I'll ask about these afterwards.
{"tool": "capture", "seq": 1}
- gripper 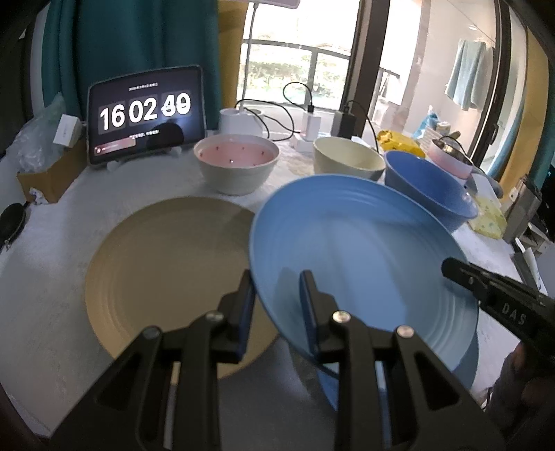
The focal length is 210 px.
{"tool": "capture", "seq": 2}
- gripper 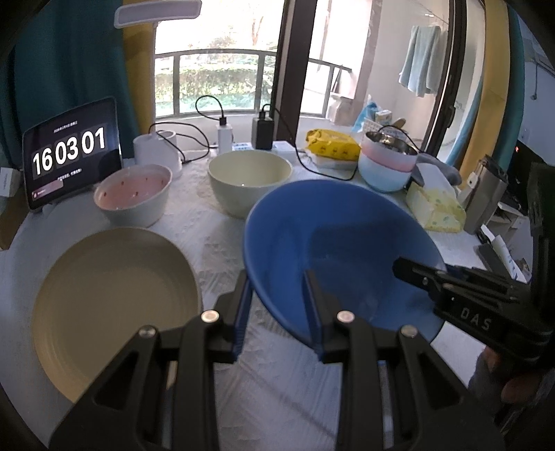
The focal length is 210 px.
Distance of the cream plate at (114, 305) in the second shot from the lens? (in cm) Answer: 16.0 centimetres.
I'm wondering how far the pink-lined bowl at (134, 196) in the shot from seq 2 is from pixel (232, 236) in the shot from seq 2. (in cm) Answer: 17.9 centimetres.
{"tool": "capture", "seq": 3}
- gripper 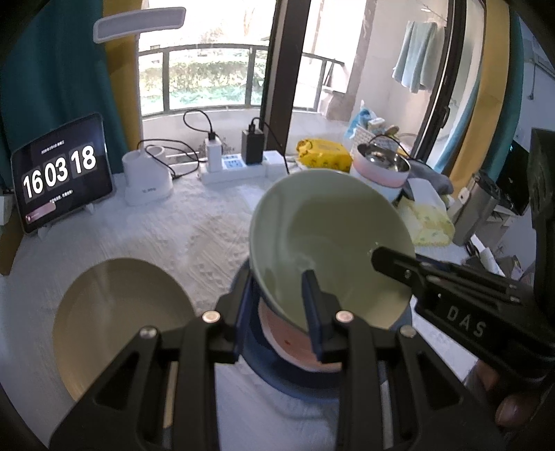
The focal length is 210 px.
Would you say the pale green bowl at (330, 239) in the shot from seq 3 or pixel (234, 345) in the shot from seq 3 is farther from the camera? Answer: The pale green bowl at (330, 239) in the shot from seq 3.
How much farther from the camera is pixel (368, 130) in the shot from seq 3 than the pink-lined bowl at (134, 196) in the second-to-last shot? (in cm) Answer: 16.9 centimetres.
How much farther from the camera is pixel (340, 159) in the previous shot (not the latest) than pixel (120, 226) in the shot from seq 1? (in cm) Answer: 26.5 centimetres.
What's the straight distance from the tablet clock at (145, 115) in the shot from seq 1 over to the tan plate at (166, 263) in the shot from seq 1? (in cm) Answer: 30.2 centimetres.
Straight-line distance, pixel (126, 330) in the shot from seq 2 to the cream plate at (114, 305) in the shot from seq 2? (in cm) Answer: 3.3 centimetres.
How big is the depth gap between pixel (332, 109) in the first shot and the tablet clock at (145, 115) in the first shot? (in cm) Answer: 159.6 centimetres.
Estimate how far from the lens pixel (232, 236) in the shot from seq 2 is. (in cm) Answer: 26.6 centimetres.
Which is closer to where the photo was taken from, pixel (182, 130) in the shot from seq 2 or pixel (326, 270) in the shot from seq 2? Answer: Pixel (326, 270) in the shot from seq 2.
